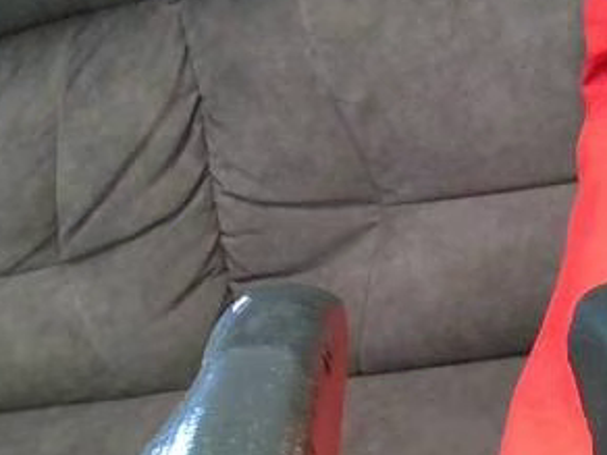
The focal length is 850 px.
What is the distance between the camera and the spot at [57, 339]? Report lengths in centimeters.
Roughly 73.4 centimeters.
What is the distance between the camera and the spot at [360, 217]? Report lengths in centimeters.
Roughly 63.3 centimeters.
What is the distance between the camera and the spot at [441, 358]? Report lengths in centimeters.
Roughly 61.8 centimeters.
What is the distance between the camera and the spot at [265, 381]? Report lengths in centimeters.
Roughly 7.3 centimeters.
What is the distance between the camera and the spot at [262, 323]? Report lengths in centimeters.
Roughly 8.7 centimeters.
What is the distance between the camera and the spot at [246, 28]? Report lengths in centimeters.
Roughly 64.3 centimeters.
